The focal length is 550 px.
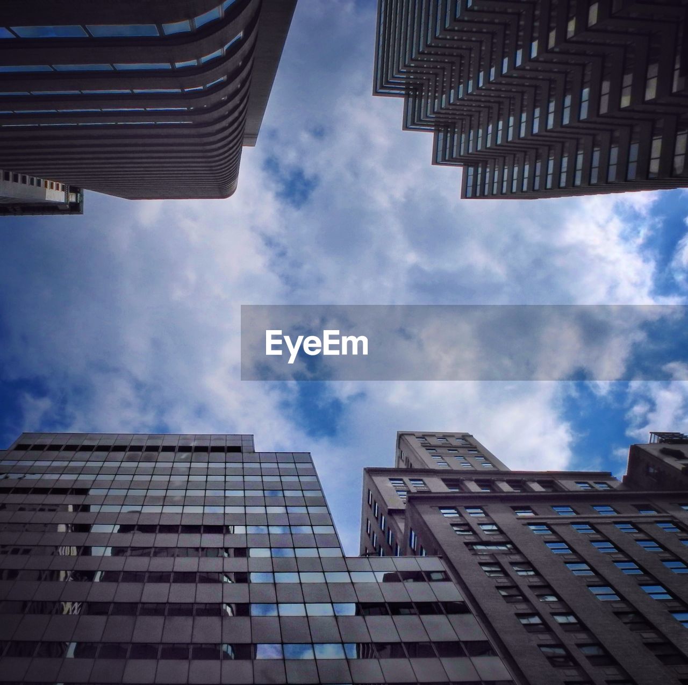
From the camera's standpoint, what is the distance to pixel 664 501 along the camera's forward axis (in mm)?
63875

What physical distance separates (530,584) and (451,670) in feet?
61.8

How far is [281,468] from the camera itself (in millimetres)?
53031

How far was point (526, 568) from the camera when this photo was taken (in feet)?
163

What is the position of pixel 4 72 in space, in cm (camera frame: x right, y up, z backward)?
(-2238, 1775, -3594)

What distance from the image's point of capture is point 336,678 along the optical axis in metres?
30.0

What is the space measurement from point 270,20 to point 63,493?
46729 millimetres

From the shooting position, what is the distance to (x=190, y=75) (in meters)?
38.0

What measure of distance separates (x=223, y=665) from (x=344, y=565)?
1131cm

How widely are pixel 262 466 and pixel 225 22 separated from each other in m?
37.2

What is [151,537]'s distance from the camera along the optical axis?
134 feet

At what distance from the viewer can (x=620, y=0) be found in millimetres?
39312

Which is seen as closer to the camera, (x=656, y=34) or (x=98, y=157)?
(x=656, y=34)

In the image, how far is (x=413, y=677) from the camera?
1198 inches

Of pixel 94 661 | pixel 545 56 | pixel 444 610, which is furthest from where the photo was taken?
pixel 545 56

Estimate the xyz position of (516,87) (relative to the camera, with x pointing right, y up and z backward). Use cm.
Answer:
(2024, 2996, -6412)

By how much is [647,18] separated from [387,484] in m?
60.8

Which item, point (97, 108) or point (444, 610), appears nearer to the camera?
point (444, 610)

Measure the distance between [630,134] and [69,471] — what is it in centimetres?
5890

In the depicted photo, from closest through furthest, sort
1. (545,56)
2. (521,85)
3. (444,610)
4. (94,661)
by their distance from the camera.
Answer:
(94,661) < (444,610) < (545,56) < (521,85)

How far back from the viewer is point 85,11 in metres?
30.5

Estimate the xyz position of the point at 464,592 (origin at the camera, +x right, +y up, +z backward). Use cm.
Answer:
(1009, -2088, -4566)
